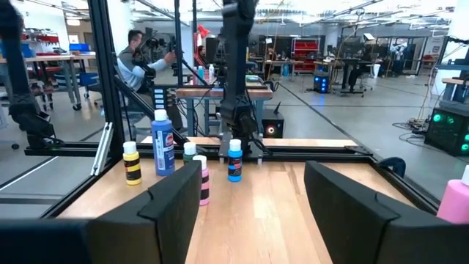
Report the pink bottle at (453, 211)'s offset above or below the gripper's aim line in the gripper frame. Roughly is fine. Tell me briefly. A correction of 15 cm down.
Before grasping the pink bottle at (453, 211), should you move the gripper right? yes
Along the gripper's forward direction, how far do the fingertips have left to the pink bottle at (453, 211)? Roughly is fine. Tell me briefly. 15 cm.
